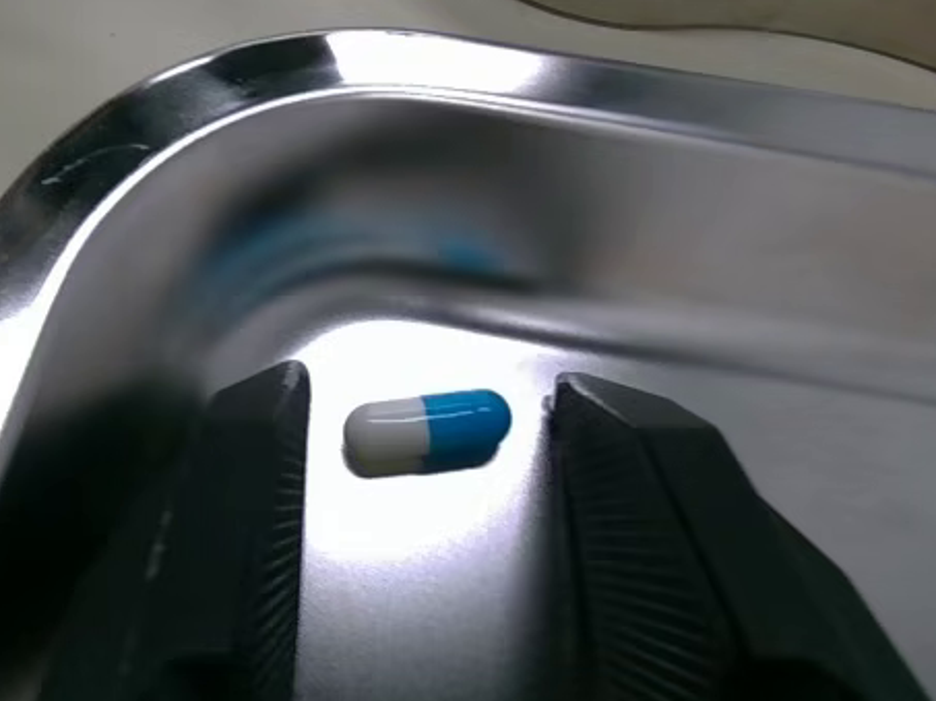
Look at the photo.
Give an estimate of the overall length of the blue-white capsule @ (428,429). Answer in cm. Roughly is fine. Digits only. 2
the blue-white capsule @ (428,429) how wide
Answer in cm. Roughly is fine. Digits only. 1
